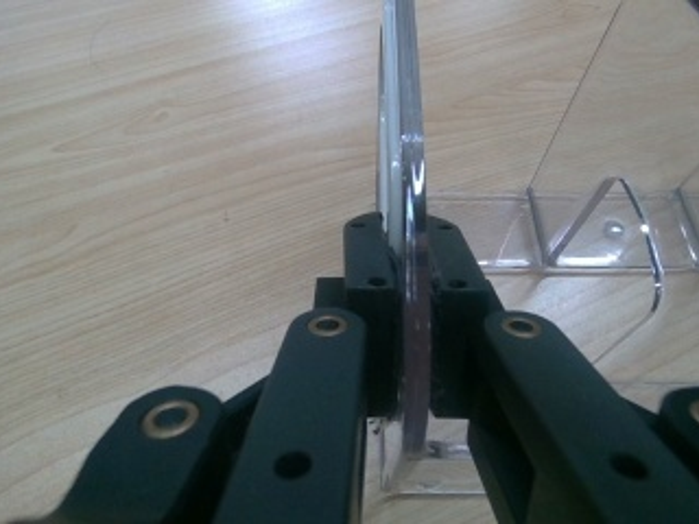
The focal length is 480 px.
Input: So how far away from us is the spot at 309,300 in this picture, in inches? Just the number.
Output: 8.6
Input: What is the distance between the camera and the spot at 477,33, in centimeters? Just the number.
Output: 31.9
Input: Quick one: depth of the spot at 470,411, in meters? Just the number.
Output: 0.082
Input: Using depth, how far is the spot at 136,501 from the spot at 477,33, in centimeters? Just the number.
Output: 34.2
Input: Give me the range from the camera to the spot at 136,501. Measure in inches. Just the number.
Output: 1.9
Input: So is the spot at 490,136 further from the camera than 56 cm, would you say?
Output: No
